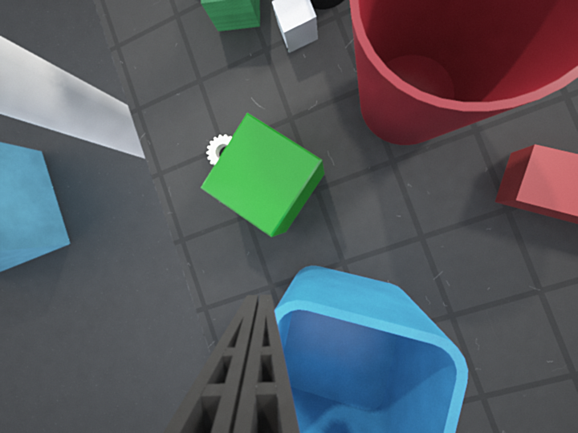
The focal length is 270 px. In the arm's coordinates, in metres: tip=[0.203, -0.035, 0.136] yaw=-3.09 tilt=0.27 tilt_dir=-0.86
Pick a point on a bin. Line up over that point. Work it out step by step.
Bin: at (365, 360)
Going straight down, the gripper lands at: (298, 263)
Gap right in the image ≈ 0.047 m
Gap up in the image ≈ -0.067 m
Image right, in the arm's axes = (cos(yaw), sin(yaw)) = (cos(-3.09), sin(-3.09)) = (-0.999, -0.052)
Image up, in the arm's axes = (-sin(yaw), cos(yaw)) = (0.052, -0.999)
Move = gap right × image right + gap up × image up = 0.047 × (-0.999, -0.052) + (-0.067) × (0.052, -0.999) = (-0.050, 0.064) m
New position = tip + move = (0.203, -0.035) + (-0.050, 0.064) = (0.153, 0.029) m
Length of the move = √((-0.050)² + 0.064²) = 0.081 m
Already lined up (within 0.02 m)? 0.081 ≥ 0.02, so no
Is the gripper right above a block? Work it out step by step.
Block: at (264, 176)
Going straight down, the gripper lands at: (298, 263)
Gap right in the image ≈ -0.011 m
Gap up in the image ≈ 0.058 m
Image right, in the arm's axes = (cos(yaw), sin(yaw)) = (cos(-3.09), sin(-3.09)) = (-0.999, -0.052)
Image up, in the arm's axes = (-sin(yaw), cos(yaw)) = (0.052, -0.999)
Move = gap right × image right + gap up × image up = -0.011 × (-0.999, -0.052) + 0.058 × (0.052, -0.999) = (0.014, -0.057) m
New position = tip + move = (0.203, -0.035) + (0.014, -0.057) = (0.217, -0.092) m
Length of the move = √(0.014² + (-0.057)²) = 0.059 m
Lined up (within 0.02 m)? 0.059 ≥ 0.02, so no
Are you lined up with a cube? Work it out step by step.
Cube: at (296, 22)
Going straight down, the gripper lands at: (298, 263)
Gap right in the image ≈ 0.005 m
Gap up in the image ≈ 0.163 m
Image right, in the arm's axes = (cos(yaw), sin(yaw)) = (cos(-3.09), sin(-3.09)) = (-0.999, -0.052)
Image up, in the arm's axes = (-sin(yaw), cos(yaw)) = (0.052, -0.999)
Move = gap right × image right + gap up × image up = 0.005 × (-0.999, -0.052) + 0.163 × (0.052, -0.999) = (0.003, -0.163) m
New position = tip + move = (0.203, -0.035) + (0.003, -0.163) = (0.206, -0.198) m
Length of the move = √(0.003² + (-0.163)²) = 0.163 m
Lined up (within 0.02 m)? 0.163 ≥ 0.02, so no
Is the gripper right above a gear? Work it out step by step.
Gear: at (217, 147)
Going straight down, the gripper lands at: (298, 263)
Gap right in the image ≈ -0.060 m
Gap up in the image ≈ 0.088 m
Image right, in the arm's axes = (cos(yaw), sin(yaw)) = (cos(-3.09), sin(-3.09)) = (-0.999, -0.052)
Image up, in the arm's axes = (-sin(yaw), cos(yaw)) = (0.052, -0.999)
Move = gap right × image right + gap up × image up = -0.060 × (-0.999, -0.052) + 0.088 × (0.052, -0.999) = (0.065, -0.085) m
New position = tip + move = (0.203, -0.035) + (0.065, -0.085) = (0.268, -0.120) m
Length of the move = √(0.065² + (-0.085)²) = 0.107 m
Lined up (within 0.02 m)? 0.107 ≥ 0.02, so no
